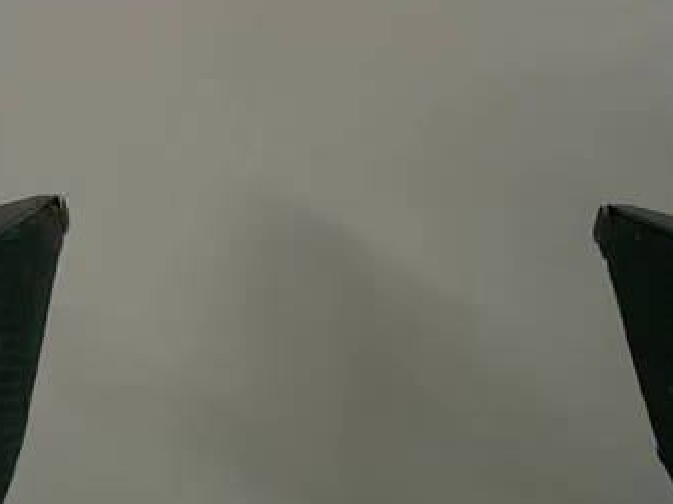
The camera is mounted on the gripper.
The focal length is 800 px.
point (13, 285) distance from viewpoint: 7.8 cm
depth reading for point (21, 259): 8.0 cm
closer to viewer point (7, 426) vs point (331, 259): Point (7, 426)
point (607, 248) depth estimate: 10.2 cm
